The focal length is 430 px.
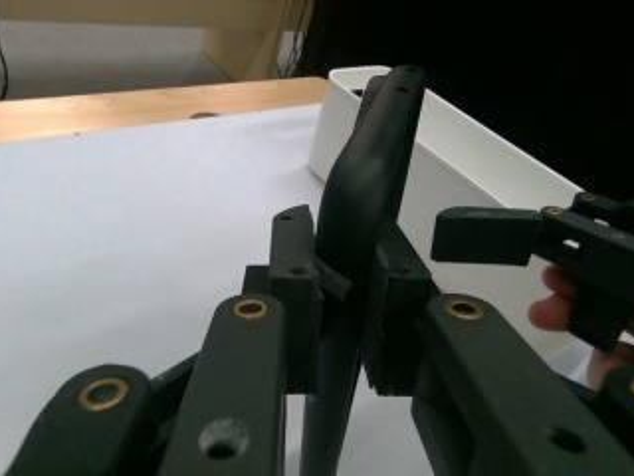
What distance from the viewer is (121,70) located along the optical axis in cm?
187.0

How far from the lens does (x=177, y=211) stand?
328 mm

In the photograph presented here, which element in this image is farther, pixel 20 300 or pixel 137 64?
pixel 137 64

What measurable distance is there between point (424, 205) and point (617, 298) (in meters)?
0.17

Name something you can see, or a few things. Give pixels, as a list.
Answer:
- matte black phone case [365, 187]

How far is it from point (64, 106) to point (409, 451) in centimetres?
43.7

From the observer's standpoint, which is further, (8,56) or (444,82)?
(8,56)

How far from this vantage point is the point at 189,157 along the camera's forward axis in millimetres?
383

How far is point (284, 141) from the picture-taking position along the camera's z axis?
44.8 cm

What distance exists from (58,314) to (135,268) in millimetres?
55

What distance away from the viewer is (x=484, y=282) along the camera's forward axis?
315mm

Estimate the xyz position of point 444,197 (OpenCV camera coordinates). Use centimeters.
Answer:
(9.1, -2.9, 31.7)

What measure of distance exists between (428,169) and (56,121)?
0.35 m

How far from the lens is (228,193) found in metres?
0.36

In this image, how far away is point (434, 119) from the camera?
401mm

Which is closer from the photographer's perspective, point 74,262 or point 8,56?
point 74,262

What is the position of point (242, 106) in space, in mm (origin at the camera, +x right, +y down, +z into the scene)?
(-91, -161, 522)

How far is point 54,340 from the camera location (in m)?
0.23
